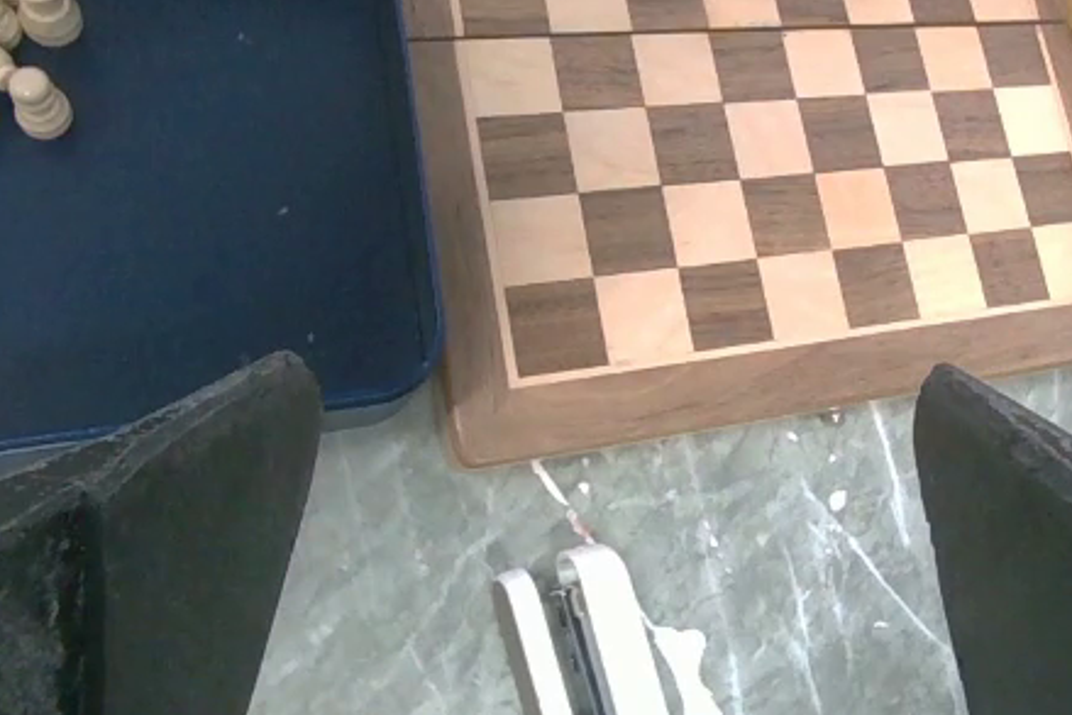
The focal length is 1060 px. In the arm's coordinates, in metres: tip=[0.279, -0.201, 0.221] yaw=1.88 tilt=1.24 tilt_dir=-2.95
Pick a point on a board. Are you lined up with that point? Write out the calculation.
Board: pixel (775, 189)
Going straight down, the gripper lands at: (424, 509)
Offset right in the picture: about 0.113 m
Offset up in the picture: about 0.117 m
Picture right, in the arm's axes = (cos(yaw), sin(yaw)) = (cos(1.88), sin(1.88)) = (-0.304, 0.953)
Picture up, in the arm's axes = (-sin(yaw), cos(yaw)) = (-0.953, -0.304)
Move = offset right * picture right + offset up * picture up = 0.113 * (-0.304, 0.953) + 0.117 * (-0.953, -0.304) = (-0.146, 0.072) m
Goal = tip + move = (0.279, -0.201) + (-0.146, 0.072) = (0.133, -0.129) m
Length of the move = sqrt((-0.146)^2 + 0.072^2) = 0.163 m
Lined up (within 0.02 m)? 0.163 >= 0.02, so no
